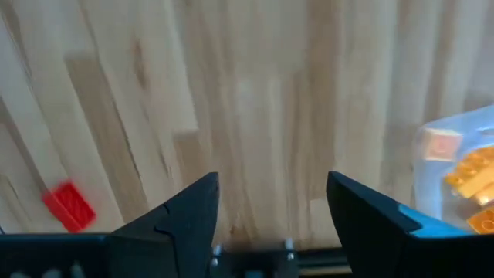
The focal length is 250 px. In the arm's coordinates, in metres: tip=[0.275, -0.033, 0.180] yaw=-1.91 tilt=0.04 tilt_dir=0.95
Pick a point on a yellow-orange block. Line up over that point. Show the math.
Yellow-orange block: at (481, 221)
Where the gripper would land: (267, 99)
Gap right in the image ≈ 0.280 m
Gap up in the image ≈ -0.154 m
Image right, in the arm's axes = (cos(yaw), sin(yaw)) = (cos(-1.91), sin(-1.91)) = (-0.333, -0.943)
Image up, in the arm's axes = (-sin(yaw), cos(yaw)) = (0.943, -0.333)
Move = gap right × image right + gap up × image up = 0.280 × (-0.333, -0.943) + (-0.154) × (0.943, -0.333) = (-0.238, -0.213) m
New position = tip + move = (0.275, -0.033) + (-0.238, -0.213) = (0.037, -0.246) m
Distance to move = √((-0.238)² + (-0.213)²) = 0.319 m
Lined up before moving (within 0.02 m)? 0.319 ≥ 0.02, so no
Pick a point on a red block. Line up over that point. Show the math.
Red block: at (65, 203)
Where the gripper would land: (267, 99)
Gap right in the image ≈ -0.265 m
Gap up in the image ≈ -0.139 m
Image right, in the arm's axes = (cos(yaw), sin(yaw)) = (cos(-1.91), sin(-1.91)) = (-0.333, -0.943)
Image up, in the arm's axes = (-sin(yaw), cos(yaw)) = (0.943, -0.333)
Move = gap right × image right + gap up × image up = -0.265 × (-0.333, -0.943) + (-0.139) × (0.943, -0.333) = (-0.043, 0.296) m
New position = tip + move = (0.275, -0.033) + (-0.043, 0.296) = (0.232, 0.263) m
Distance to move = √((-0.043)² + 0.296²) = 0.299 m
Lined up before moving (within 0.02 m)? 0.299 ≥ 0.02, so no
